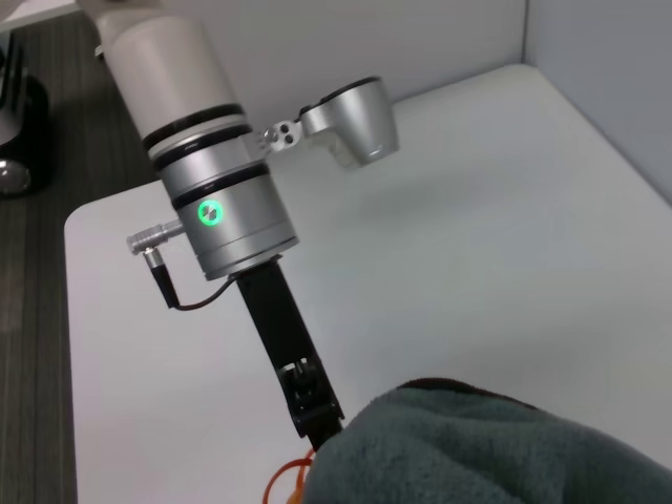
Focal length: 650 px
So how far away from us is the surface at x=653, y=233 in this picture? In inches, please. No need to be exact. It's roughly 20 inches from the lens.
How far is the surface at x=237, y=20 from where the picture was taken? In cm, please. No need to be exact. I'd estimate 57 centimeters.
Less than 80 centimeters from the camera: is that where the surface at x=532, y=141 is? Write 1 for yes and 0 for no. 1
